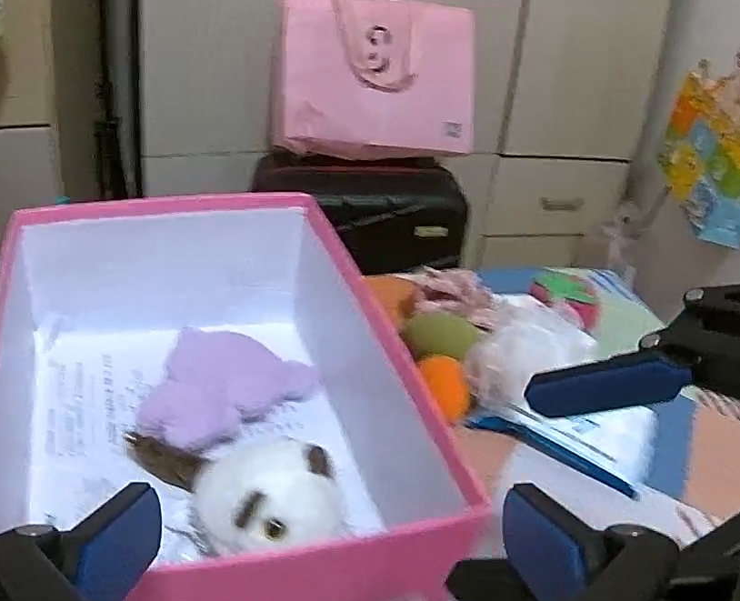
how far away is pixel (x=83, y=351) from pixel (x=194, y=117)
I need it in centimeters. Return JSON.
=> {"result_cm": 77.0}
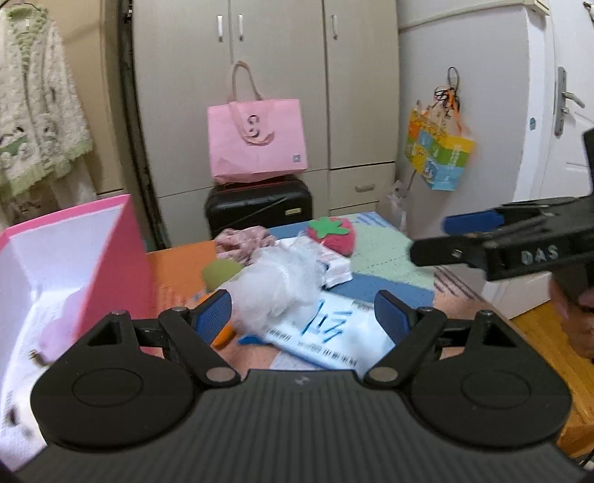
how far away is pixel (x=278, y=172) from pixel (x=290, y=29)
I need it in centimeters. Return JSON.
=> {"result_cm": 54.7}
